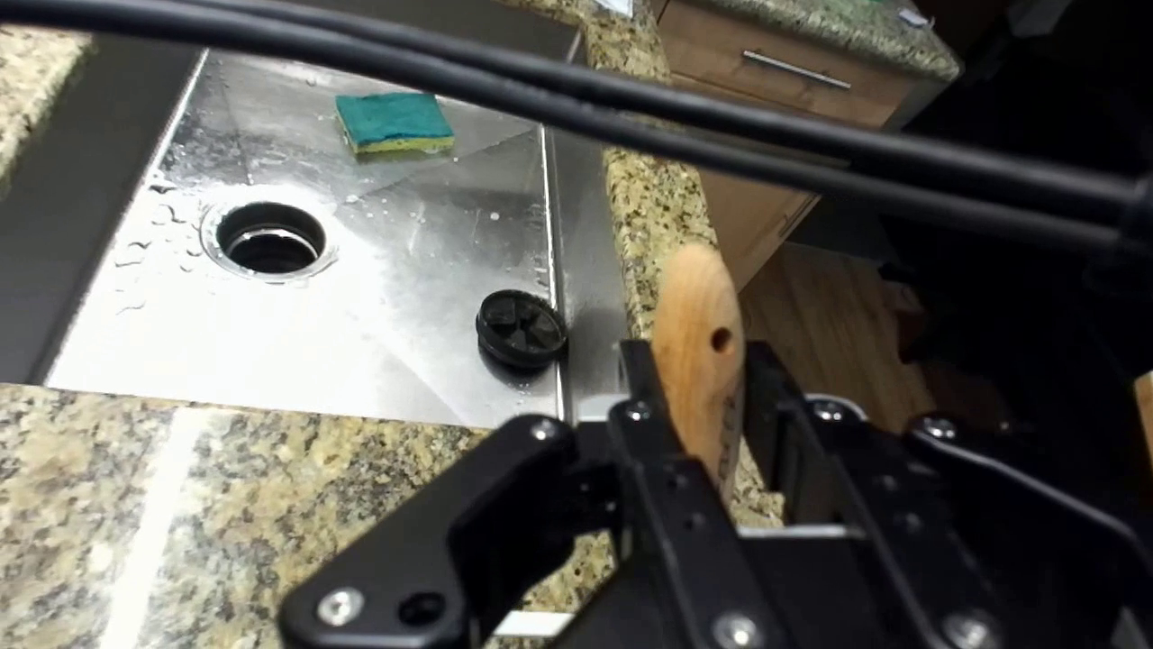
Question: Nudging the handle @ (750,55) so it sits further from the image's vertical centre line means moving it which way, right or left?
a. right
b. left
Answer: a.

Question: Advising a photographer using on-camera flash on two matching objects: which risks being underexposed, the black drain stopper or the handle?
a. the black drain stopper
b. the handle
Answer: b.

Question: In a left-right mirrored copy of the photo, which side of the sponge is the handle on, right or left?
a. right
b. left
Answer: b.

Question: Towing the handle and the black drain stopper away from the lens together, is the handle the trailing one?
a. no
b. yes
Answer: a.

